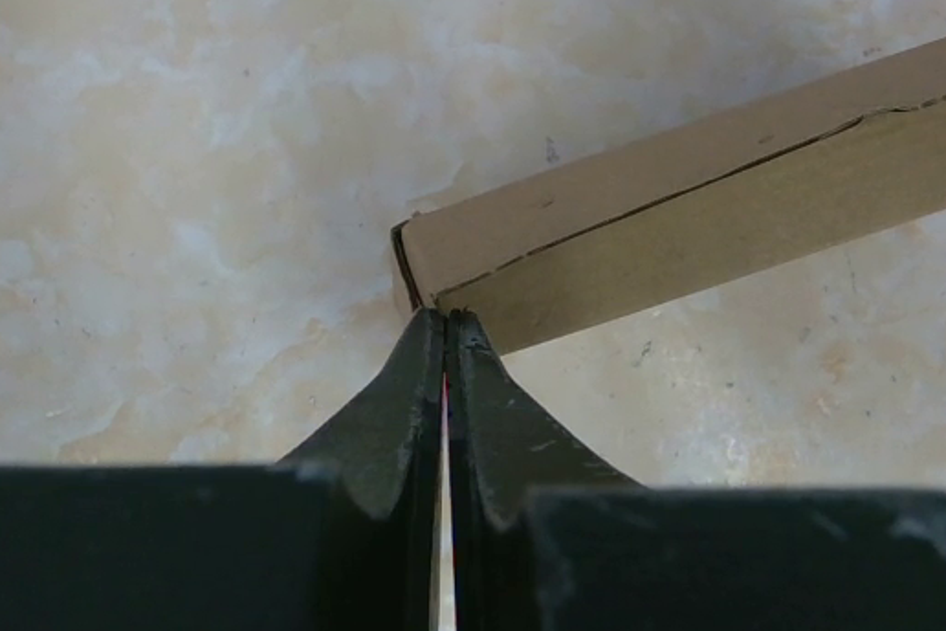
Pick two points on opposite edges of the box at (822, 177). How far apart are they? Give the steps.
Physical span ≈ 3.5 cm
Opposite edges: (793, 89), (843, 240)
Span in the image = √((843 - 793)² + (240 - 89)²) = 159 px
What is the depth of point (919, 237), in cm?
30.3
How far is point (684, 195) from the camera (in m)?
0.15
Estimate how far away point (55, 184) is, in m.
0.29
